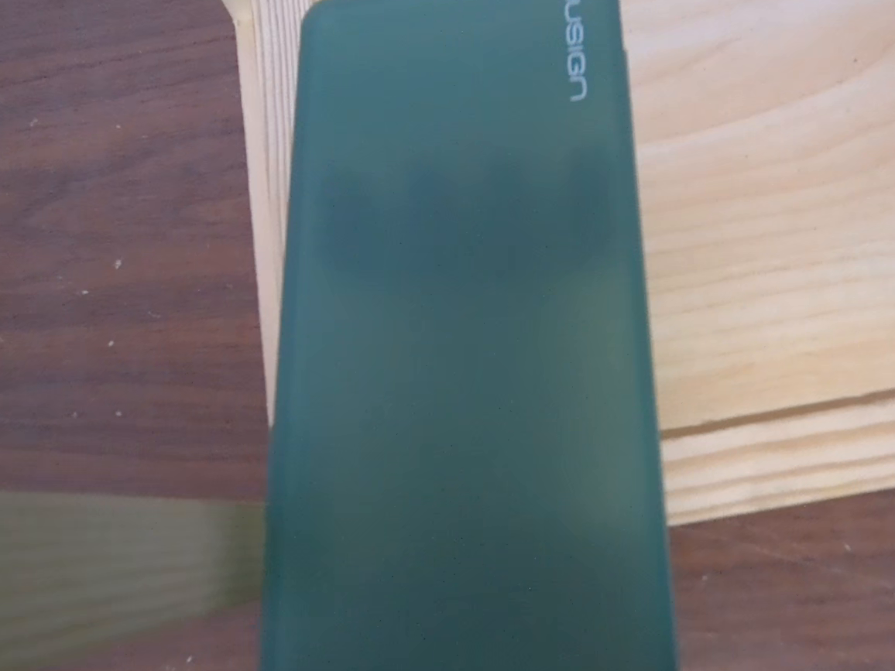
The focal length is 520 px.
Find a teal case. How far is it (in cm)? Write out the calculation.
Location: (532, 429)
Opposite edges: (277, 387), (652, 387)
Size in pixels = 652 - 277 = 375 px
Physical size ~ 6.6 cm
Distance from the camera = focal length * physical size / size in pixels = 520 * 6.6 / 375 = 9.2 cm
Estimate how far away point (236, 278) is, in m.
0.17
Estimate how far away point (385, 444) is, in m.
0.09
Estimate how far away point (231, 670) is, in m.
0.15
